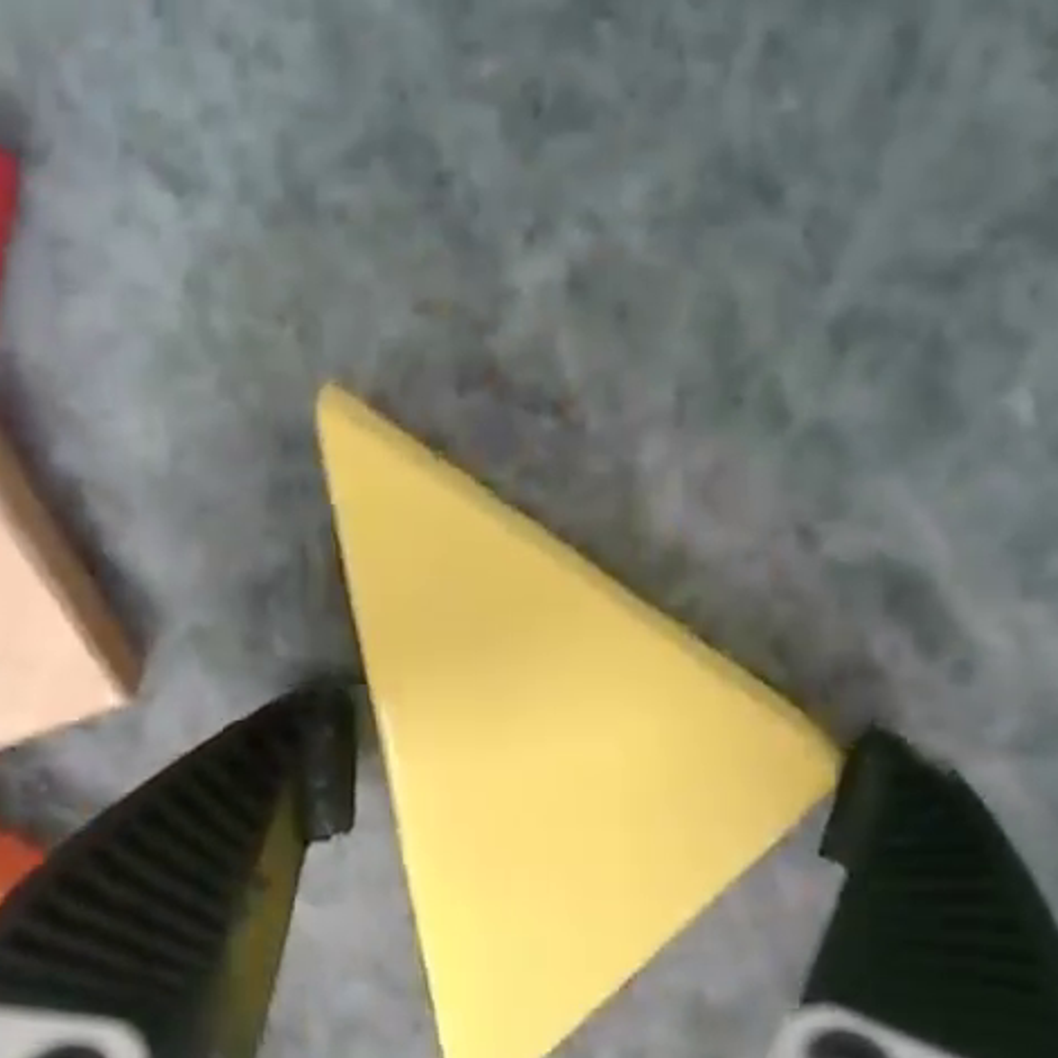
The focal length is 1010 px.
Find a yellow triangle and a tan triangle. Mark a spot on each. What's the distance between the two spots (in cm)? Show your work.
Yellow triangle: at (595, 770), depth ≈ 11.3 cm
Tan triangle: at (10, 651), depth ≈ 10.6 cm
Difference in the image plane ≈ 6.4 cm
Depth difference = 11.3 − 10.6 = 0.7 cm
Distance = √(difference in the image plane² + depth difference²) = √(6.4² + 0.7²) = 6.4 cm
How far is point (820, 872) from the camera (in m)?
0.125
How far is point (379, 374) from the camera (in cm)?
10.1
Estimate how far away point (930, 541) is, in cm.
10.6
